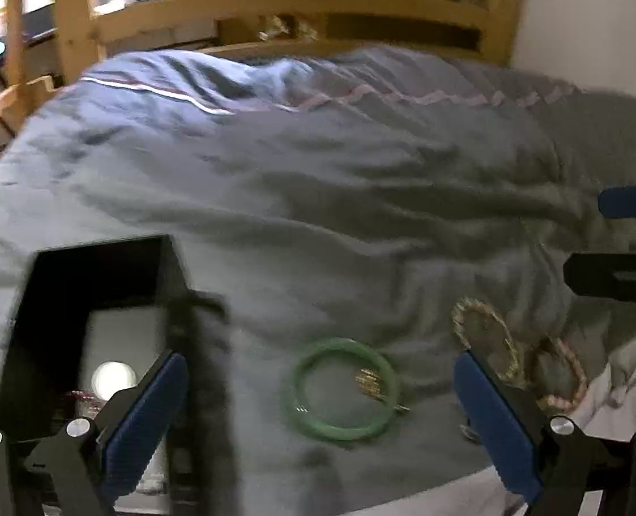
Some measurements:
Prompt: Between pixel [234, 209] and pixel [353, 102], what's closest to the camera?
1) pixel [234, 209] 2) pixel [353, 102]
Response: 1) pixel [234, 209]

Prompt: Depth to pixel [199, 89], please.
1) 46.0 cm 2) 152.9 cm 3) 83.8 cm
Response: 1) 46.0 cm

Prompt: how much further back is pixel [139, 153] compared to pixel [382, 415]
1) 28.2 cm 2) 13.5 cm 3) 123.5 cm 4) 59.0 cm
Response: 2) 13.5 cm

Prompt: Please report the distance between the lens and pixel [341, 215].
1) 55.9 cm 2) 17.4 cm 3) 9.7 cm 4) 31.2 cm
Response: 4) 31.2 cm

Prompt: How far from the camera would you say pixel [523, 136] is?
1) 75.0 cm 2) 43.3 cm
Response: 2) 43.3 cm

